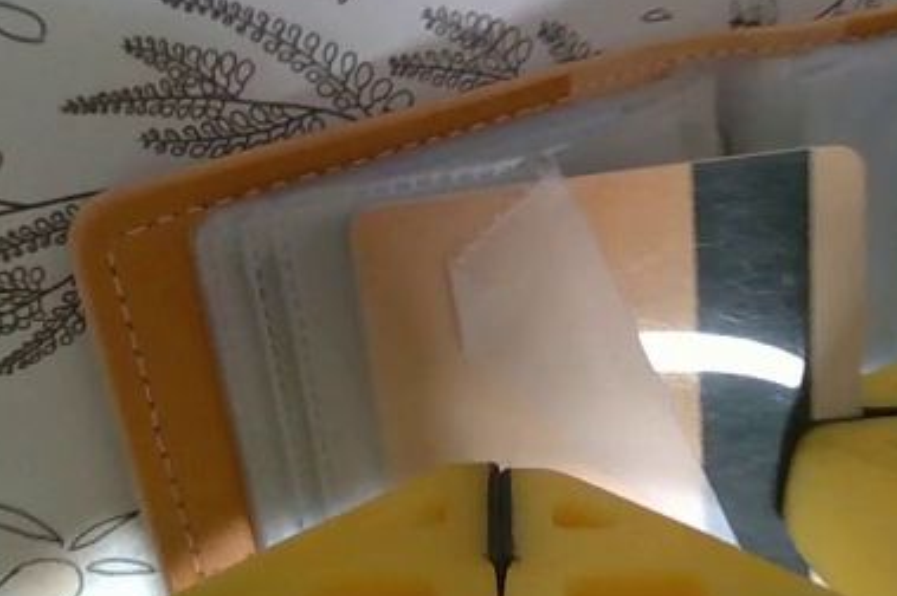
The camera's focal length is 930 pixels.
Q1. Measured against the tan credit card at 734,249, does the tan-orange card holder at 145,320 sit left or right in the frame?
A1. left

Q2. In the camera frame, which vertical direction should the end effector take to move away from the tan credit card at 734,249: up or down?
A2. down

